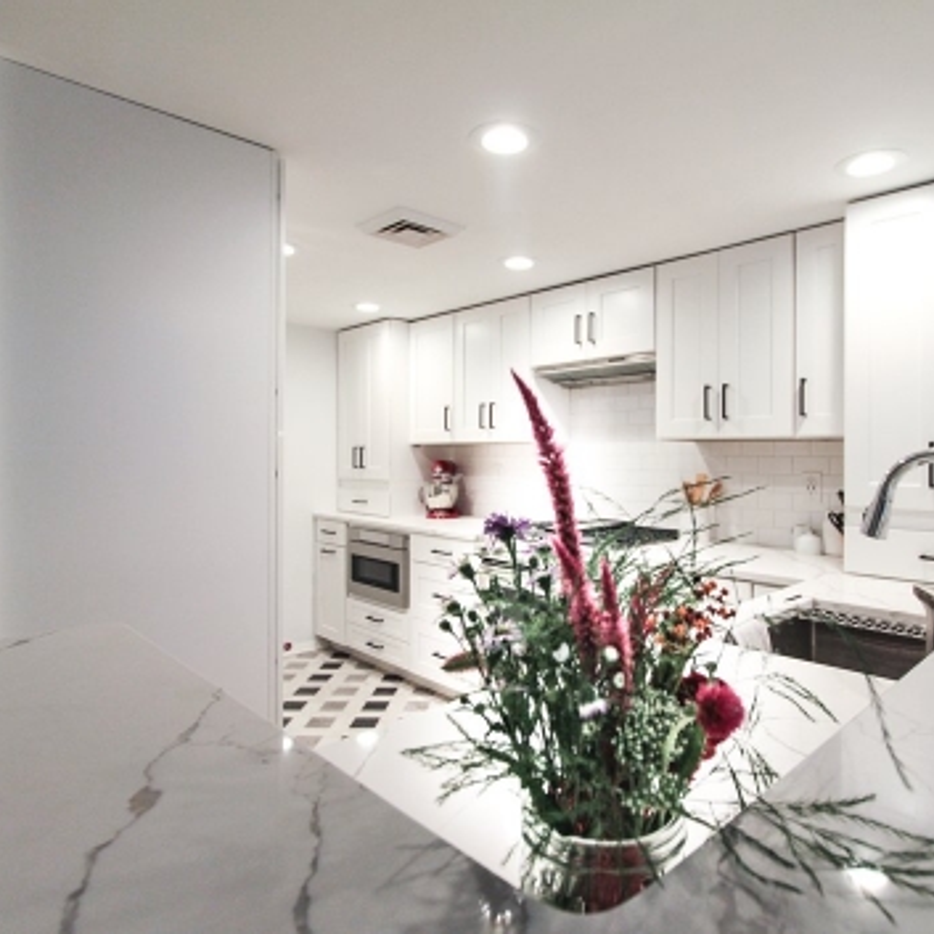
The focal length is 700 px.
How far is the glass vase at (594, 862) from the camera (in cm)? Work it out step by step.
Edges: (524, 839), (687, 830)
Actual size ≈ 11.2 cm
Size in the image = √((687 - 524)² + (839 - 830)²) = 163 px
Depth = focal length · actual size / size in the image = 700 · 11.2 / 163 = 48.1 cm
